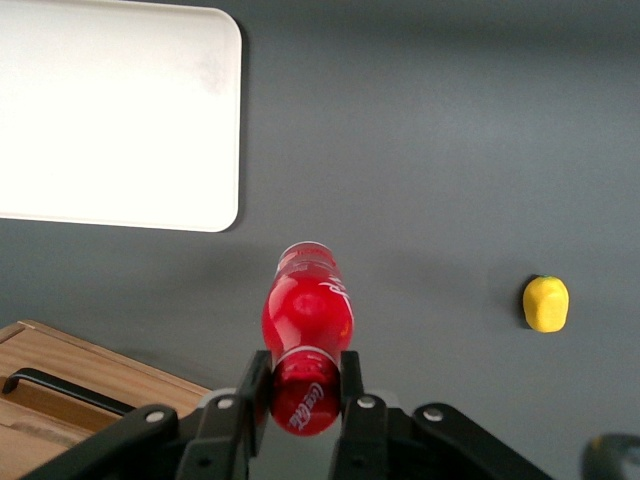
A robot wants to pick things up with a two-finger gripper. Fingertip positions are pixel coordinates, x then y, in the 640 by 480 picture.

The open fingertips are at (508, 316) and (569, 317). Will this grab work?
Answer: Yes

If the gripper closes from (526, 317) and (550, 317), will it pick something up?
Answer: No

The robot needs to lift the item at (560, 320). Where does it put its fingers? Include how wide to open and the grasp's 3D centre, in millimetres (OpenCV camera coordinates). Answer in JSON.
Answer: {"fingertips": [[512, 293], [571, 293]], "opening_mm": 85, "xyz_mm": [300, 74, 529]}

